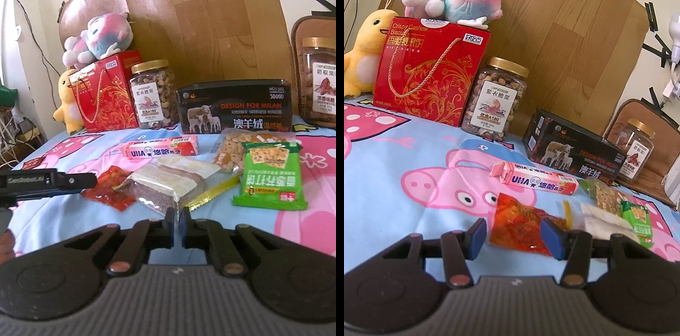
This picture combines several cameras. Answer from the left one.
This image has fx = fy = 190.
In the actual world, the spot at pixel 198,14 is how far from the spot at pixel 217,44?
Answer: 9.3 cm
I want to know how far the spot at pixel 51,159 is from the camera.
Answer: 41.7 cm
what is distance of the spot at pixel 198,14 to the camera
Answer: 35.2 cm
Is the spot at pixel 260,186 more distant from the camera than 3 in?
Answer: Yes
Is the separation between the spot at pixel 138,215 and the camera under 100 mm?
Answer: No
